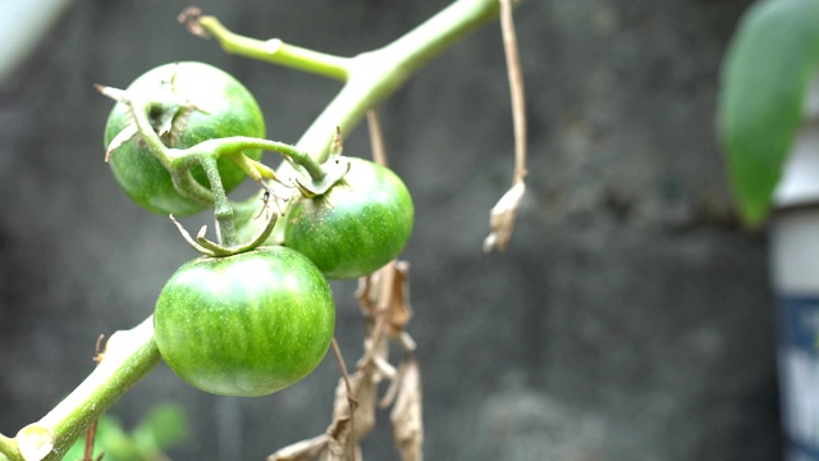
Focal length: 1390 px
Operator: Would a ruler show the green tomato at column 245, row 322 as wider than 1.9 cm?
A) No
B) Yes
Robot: B) Yes
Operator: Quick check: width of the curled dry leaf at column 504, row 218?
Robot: 0.8 cm
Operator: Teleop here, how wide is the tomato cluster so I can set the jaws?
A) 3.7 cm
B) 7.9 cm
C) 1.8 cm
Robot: B) 7.9 cm
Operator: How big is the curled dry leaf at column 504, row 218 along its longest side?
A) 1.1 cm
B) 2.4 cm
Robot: B) 2.4 cm
